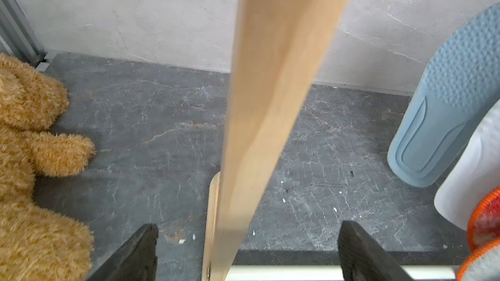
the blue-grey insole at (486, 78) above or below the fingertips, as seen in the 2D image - above
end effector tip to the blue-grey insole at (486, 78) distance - 28 cm
